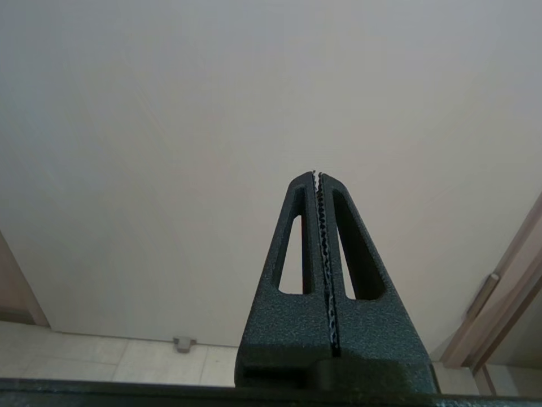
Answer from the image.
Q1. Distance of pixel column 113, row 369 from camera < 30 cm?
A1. No

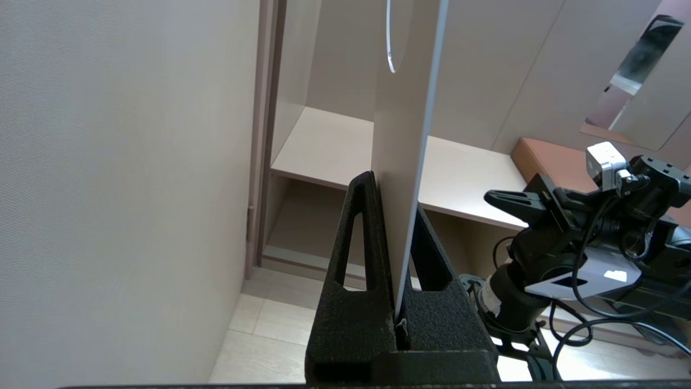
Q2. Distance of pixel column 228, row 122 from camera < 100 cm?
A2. Yes

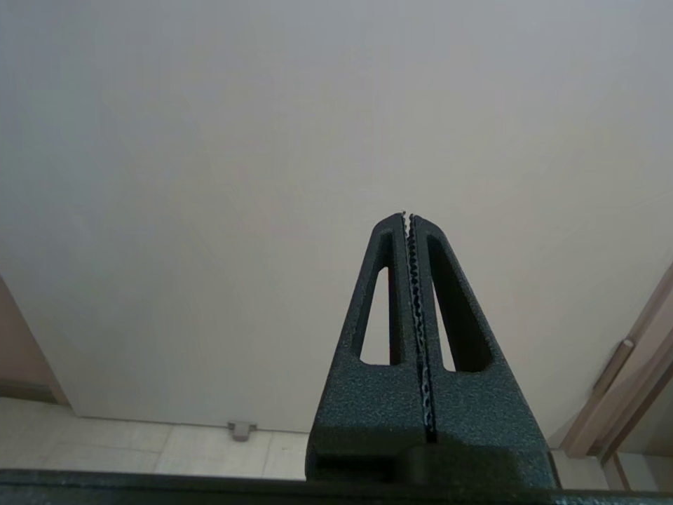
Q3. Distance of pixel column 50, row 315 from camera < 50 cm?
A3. No

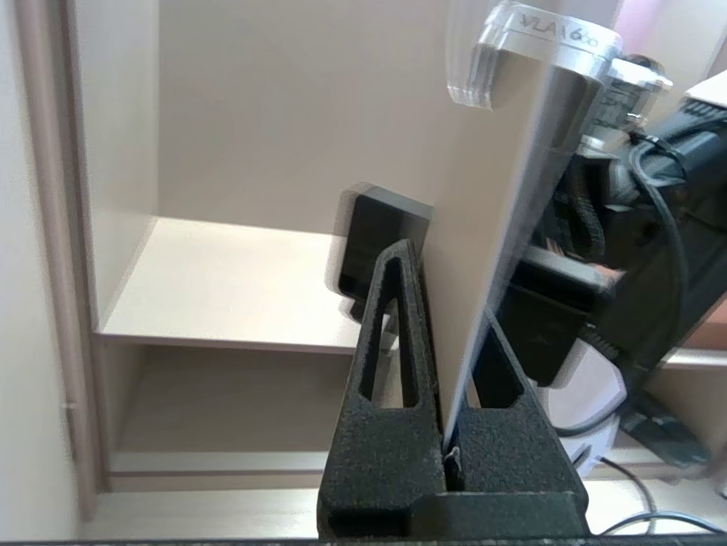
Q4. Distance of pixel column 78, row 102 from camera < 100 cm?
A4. Yes

